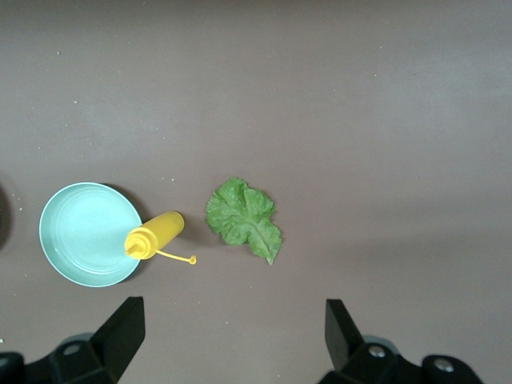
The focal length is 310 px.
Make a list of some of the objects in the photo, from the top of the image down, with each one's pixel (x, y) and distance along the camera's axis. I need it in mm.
green lettuce leaf: [241, 214]; 557 mm
turquoise plate: [84, 228]; 582 mm
yellow squeeze bottle: [143, 242]; 428 mm

